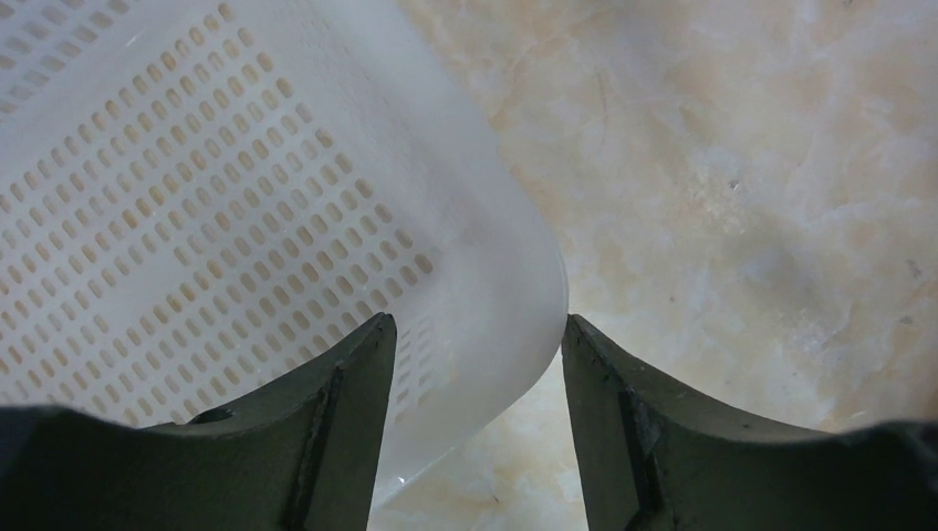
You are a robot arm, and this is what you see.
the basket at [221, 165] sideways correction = left 0.131 meters
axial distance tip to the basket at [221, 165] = 0.115 meters
